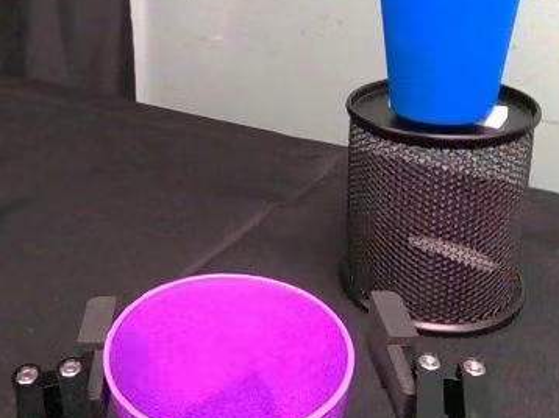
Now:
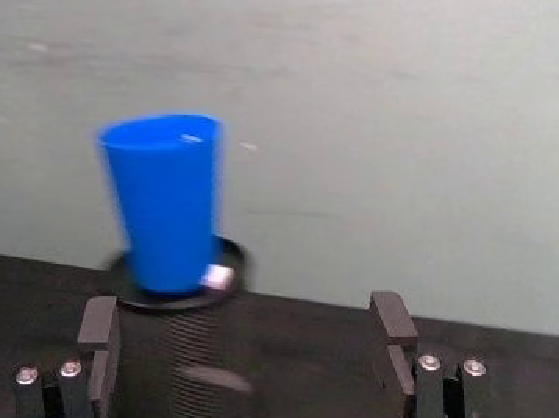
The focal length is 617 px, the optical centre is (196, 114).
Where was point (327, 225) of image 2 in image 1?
[550, 133]
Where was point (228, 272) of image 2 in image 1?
[510, 116]
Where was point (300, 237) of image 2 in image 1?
hidden
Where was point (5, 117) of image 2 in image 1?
out of view
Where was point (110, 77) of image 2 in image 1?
out of view
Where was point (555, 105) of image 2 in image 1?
out of view
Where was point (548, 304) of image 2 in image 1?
out of view
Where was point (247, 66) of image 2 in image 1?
out of view
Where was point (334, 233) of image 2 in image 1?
out of view
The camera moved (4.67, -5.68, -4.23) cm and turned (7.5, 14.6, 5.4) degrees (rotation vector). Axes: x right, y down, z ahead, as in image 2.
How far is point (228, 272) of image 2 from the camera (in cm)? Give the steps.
Same point in image 1: (510, 116)
Lens distortion: small
Corrected for the turn = (510, 116) rotated by (-7.5, -14.6, -5.4) degrees = (335, 174)
Disparity in x = 335 − 228 = 107 px
Pixels from centre = 335 − 196 = 139 px
Depth = (focal length × move right − pixels from centre × move ahead) / disparity = (617 × 4.67 − 139 × (-4.23)) / 107 = (2881.39 − (-587.97)) / 107 = 3469.36 / 107 = 32.4 cm
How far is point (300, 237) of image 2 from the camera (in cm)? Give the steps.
Same point in image 1: hidden, so can't triangulate
Depth by eye ≈ 80.6 cm
